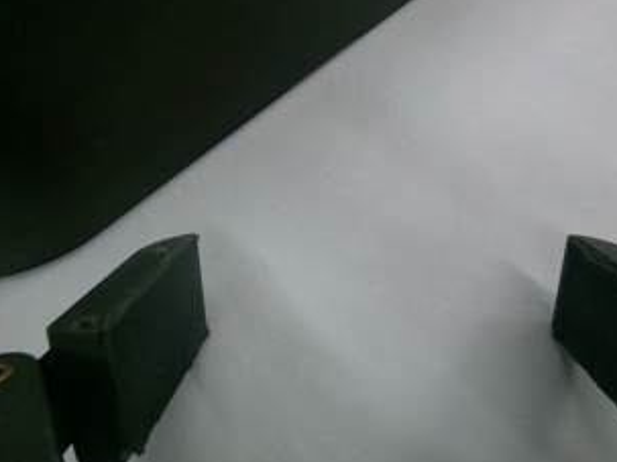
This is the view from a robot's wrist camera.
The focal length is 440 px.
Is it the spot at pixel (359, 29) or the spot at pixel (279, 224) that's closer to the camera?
the spot at pixel (279, 224)

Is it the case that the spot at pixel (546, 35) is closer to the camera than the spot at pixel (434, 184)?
no

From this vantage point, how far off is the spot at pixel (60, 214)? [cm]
10.3 cm

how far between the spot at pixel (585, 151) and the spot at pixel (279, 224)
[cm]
8.9 cm

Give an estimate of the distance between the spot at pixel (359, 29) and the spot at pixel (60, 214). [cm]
10.4 cm

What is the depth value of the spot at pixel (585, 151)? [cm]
12.0 cm

